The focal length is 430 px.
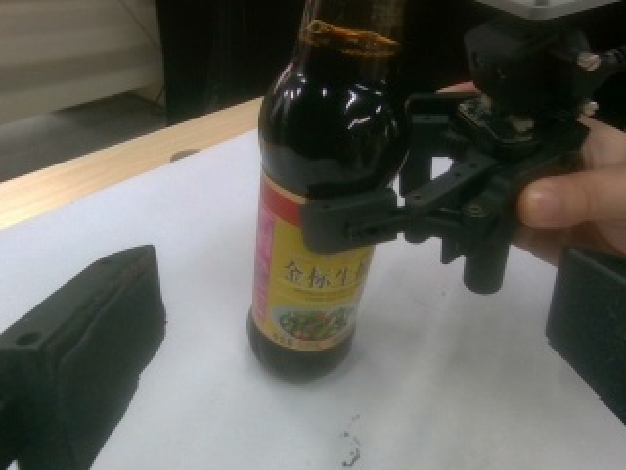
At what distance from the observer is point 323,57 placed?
15.3cm

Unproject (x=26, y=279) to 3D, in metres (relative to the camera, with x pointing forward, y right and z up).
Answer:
(0.291, -0.199, -0.031)

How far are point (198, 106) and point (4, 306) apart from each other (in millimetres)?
1464

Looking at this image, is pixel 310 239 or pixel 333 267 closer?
pixel 310 239

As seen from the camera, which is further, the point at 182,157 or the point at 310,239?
the point at 182,157

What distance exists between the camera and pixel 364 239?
0.172 metres

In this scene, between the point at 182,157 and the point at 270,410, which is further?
the point at 182,157

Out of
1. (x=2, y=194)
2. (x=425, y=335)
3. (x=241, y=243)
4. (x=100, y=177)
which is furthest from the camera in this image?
(x=100, y=177)

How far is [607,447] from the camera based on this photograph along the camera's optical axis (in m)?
0.252

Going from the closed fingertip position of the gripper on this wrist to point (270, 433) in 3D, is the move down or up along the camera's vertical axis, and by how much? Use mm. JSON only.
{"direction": "down", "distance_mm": 100}

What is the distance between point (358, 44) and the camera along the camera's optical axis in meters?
0.148

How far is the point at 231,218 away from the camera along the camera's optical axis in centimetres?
37.6

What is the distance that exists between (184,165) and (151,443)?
28.4 centimetres

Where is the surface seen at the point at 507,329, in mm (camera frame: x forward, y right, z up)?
(316, 145, -71)

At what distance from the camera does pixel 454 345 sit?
0.296m

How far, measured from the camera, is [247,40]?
1.293 meters

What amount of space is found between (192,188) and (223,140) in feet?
0.516

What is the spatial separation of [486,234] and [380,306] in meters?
0.165

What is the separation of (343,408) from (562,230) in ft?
0.511

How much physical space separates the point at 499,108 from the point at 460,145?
0.024 m

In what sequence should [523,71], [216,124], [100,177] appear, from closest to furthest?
1. [523,71]
2. [100,177]
3. [216,124]

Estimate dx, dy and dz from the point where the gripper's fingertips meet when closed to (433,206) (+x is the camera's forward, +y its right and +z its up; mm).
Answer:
(53, 38, 19)

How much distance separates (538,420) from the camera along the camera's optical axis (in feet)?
0.852

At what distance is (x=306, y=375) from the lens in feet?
0.799

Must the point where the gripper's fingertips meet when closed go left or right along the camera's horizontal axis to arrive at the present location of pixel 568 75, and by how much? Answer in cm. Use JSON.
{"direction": "right", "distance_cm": 8.4}

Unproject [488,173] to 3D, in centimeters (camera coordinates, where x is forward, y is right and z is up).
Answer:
(17.7, 7.3, 2.6)

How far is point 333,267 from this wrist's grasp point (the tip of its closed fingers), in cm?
8.4
